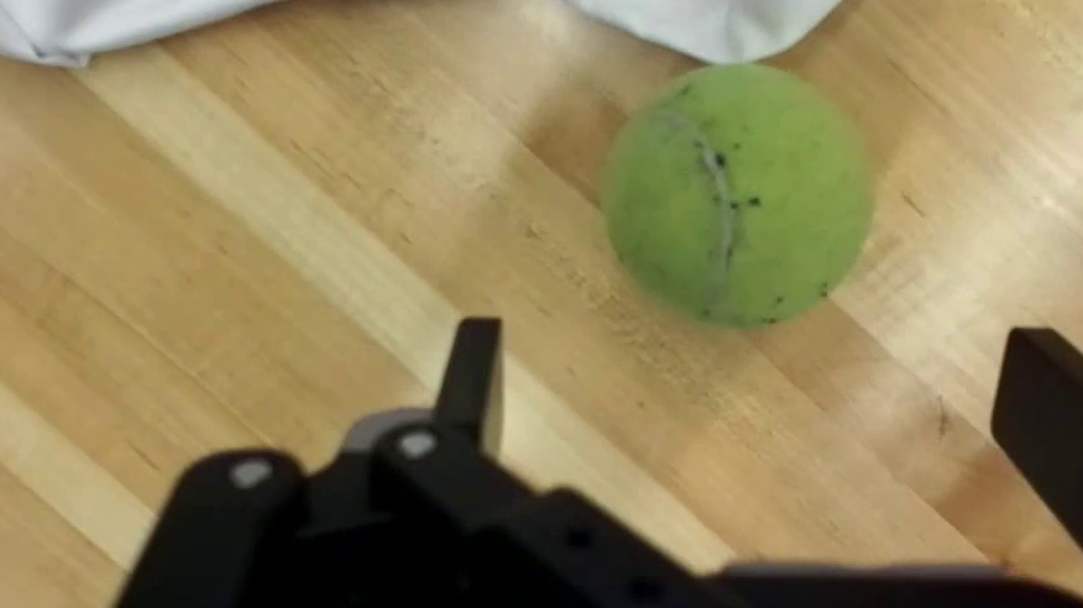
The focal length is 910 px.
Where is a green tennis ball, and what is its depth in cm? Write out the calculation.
Position in the image: (734, 187)
Opposite edges: (628, 124), (852, 263)
Apparent size = sqrt((852 - 628)^2 + (263 - 124)^2) = 264 px
Actual size ≈ 5.9 cm
Depth = focal length * actual size / apparent size = 910 * 5.9 / 264 = 20.3 cm
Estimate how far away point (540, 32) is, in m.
0.254
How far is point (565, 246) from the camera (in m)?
0.269
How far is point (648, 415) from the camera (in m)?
0.278
